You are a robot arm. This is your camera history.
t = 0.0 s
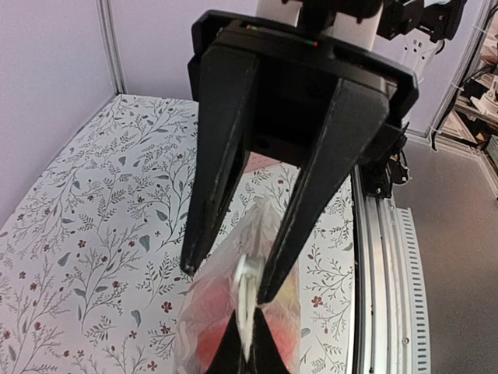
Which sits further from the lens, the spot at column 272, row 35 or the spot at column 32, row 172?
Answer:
As for the spot at column 32, row 172 and the spot at column 272, row 35, the farther away is the spot at column 32, row 172.
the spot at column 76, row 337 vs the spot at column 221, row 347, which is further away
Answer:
Of the spot at column 76, row 337 and the spot at column 221, row 347, the one with the larger depth is the spot at column 76, row 337.
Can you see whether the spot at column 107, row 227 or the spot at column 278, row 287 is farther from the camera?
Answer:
Checking the spot at column 107, row 227 against the spot at column 278, row 287, the farther from the camera turns out to be the spot at column 107, row 227.
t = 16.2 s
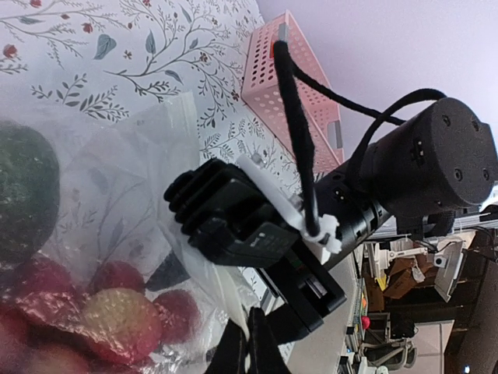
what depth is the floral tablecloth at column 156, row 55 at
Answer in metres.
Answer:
From the lens, the floral tablecloth at column 156, row 55 is about 0.249 m away.
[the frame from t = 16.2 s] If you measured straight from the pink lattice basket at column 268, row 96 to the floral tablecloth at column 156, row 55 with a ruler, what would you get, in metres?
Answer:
The vector from the pink lattice basket at column 268, row 96 to the floral tablecloth at column 156, row 55 has a length of 0.175 m.
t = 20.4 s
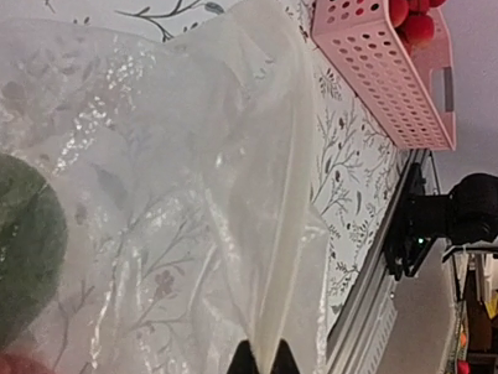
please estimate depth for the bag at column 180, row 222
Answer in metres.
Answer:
The bag at column 180, row 222 lies at roughly 0.242 m from the camera.
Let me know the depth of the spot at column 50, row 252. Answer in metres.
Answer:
The scene depth at the spot at column 50, row 252 is 0.173 m.
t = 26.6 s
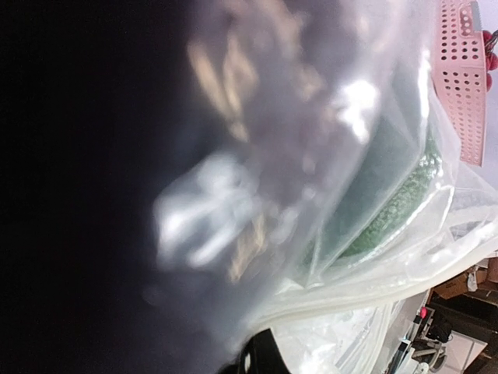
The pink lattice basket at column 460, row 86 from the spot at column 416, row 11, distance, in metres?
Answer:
The distance separating the pink lattice basket at column 460, row 86 and the spot at column 416, row 11 is roughly 0.119 m.
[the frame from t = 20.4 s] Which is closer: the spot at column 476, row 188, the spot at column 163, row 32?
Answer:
Of the spot at column 476, row 188 and the spot at column 163, row 32, the one in front from the camera's view is the spot at column 163, row 32.
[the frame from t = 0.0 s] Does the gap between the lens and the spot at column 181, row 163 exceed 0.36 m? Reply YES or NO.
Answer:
YES
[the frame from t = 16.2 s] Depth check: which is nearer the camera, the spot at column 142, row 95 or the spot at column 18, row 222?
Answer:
Depth-wise, of the spot at column 142, row 95 and the spot at column 18, row 222, the nearer is the spot at column 18, row 222.
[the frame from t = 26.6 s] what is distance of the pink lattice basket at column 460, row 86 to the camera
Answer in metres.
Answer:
Along the camera's viewing axis, the pink lattice basket at column 460, row 86 is 0.267 m out.
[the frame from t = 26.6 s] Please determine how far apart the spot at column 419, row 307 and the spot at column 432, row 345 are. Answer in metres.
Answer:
In the real scene, the spot at column 419, row 307 and the spot at column 432, row 345 are separated by 1.772 m, point to point.
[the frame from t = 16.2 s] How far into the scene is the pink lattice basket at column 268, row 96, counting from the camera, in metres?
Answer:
From the lens, the pink lattice basket at column 268, row 96 is about 0.368 m away.
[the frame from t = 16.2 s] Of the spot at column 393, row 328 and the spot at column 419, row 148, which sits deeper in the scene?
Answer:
Between the spot at column 393, row 328 and the spot at column 419, row 148, the more distant from the lens is the spot at column 393, row 328.
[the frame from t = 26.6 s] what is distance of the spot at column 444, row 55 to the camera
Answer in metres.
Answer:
From the lens, the spot at column 444, row 55 is about 0.263 m away.
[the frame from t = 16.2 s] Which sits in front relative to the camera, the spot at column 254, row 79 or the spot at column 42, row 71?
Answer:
Of the spot at column 42, row 71 and the spot at column 254, row 79, the one nearer the lens is the spot at column 42, row 71.
